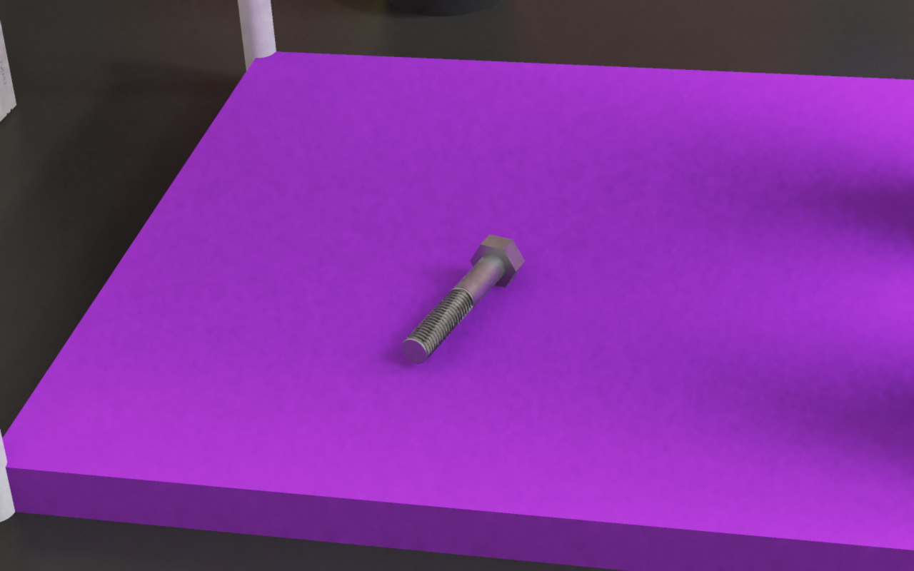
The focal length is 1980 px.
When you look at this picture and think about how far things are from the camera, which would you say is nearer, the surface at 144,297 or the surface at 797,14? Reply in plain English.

The surface at 144,297 is nearer the lens.

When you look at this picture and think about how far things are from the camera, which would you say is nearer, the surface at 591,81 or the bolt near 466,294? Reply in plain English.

The bolt near 466,294 is nearer the lens.

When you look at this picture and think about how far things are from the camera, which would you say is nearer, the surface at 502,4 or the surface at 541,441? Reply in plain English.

The surface at 541,441 is nearer the lens.

